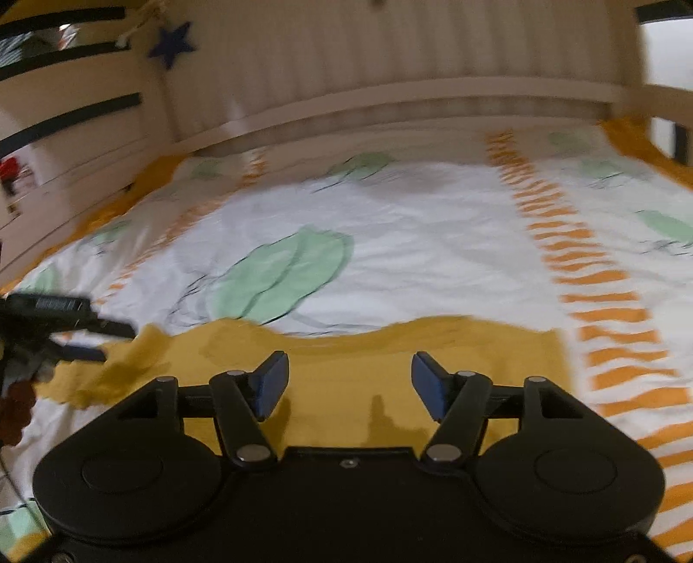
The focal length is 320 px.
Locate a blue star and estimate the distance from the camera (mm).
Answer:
(171, 43), 895 mm

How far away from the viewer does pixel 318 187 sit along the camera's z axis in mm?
768

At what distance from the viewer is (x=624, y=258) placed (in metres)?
0.287

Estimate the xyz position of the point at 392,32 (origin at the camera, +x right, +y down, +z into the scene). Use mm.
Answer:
(135, -806, 801)

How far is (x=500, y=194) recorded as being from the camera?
51.9cm

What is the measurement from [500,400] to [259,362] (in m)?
0.248

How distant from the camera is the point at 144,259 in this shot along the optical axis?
62.1cm

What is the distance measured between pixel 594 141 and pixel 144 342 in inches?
43.12

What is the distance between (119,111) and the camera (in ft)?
2.888

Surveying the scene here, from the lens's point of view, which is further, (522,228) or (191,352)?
(522,228)

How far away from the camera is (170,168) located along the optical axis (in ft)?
3.512

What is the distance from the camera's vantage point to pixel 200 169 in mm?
1065

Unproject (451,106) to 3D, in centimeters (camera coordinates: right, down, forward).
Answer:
(32.6, -57.0, 89.4)

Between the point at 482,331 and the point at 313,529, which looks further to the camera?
the point at 482,331

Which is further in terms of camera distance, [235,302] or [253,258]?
[253,258]

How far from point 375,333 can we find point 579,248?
11.15 inches

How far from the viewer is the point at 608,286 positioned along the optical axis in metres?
0.263

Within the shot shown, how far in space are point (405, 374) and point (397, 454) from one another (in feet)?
0.620
